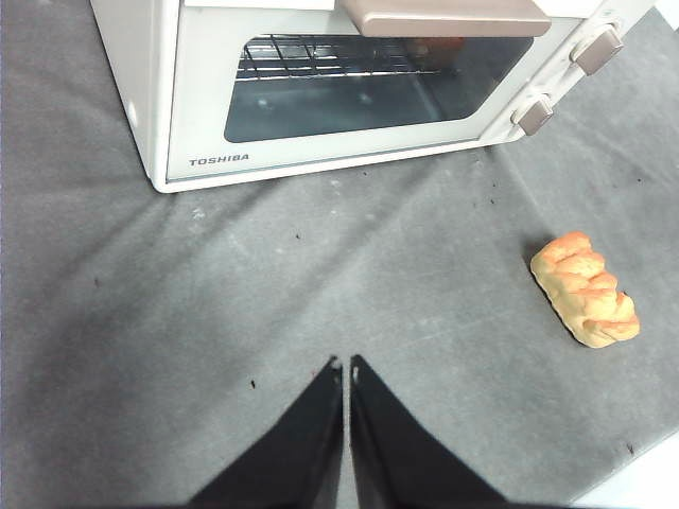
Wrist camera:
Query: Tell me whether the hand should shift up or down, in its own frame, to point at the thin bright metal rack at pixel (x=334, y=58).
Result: up
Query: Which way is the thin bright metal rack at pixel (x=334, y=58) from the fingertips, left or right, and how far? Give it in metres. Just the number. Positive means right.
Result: -0.012
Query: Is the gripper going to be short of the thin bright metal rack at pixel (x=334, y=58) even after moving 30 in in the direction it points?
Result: no
